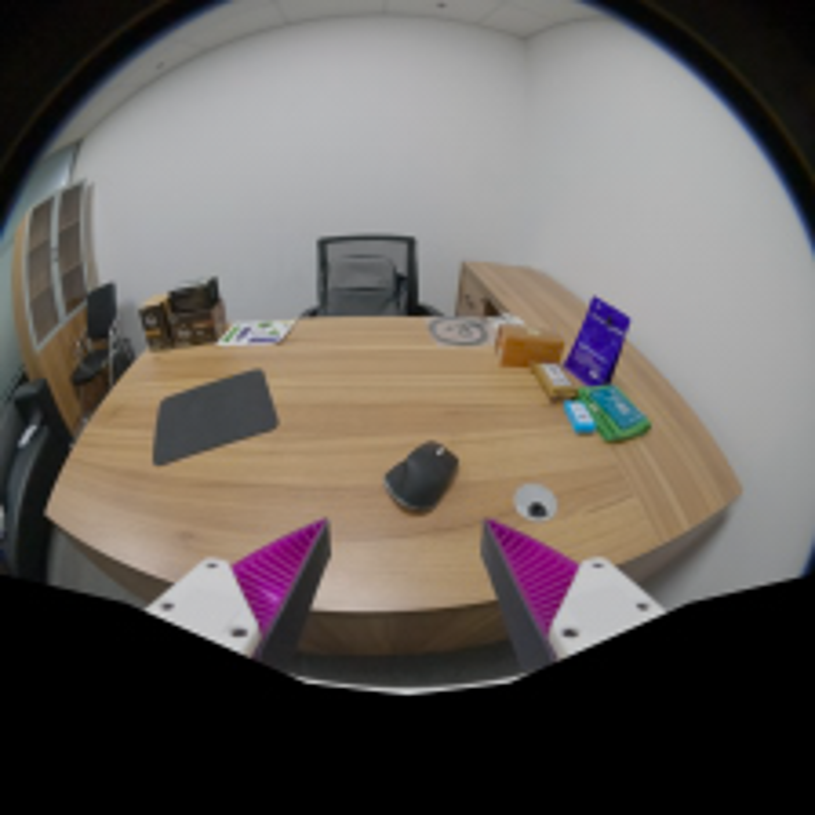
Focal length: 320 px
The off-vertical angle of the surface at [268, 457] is 90°.
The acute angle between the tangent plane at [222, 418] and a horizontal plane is 1°.
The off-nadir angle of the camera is 50°.
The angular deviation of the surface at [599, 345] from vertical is 8°.
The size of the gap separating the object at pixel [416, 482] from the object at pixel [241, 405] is 22.4 centimeters.
